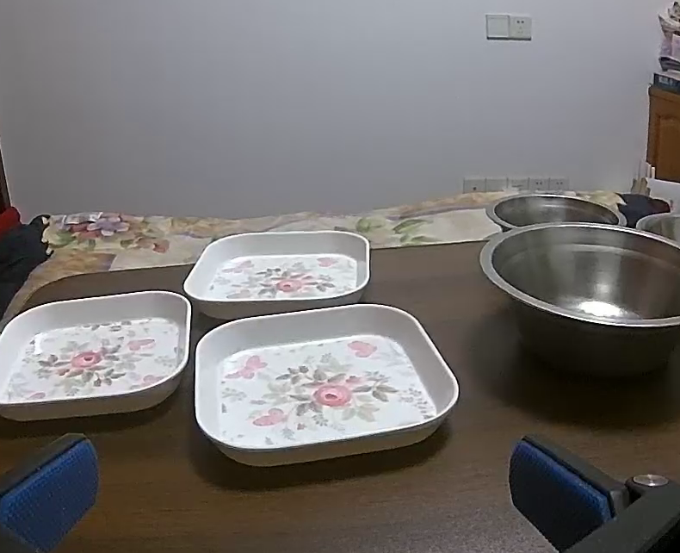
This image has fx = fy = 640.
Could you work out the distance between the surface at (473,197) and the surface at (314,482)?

1.34m

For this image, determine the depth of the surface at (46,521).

0.11m

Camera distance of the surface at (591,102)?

2.27m

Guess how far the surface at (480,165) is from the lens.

2.35m

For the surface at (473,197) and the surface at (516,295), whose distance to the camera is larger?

the surface at (473,197)

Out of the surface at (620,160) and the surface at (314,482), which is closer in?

the surface at (314,482)

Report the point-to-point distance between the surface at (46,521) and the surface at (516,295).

0.32m

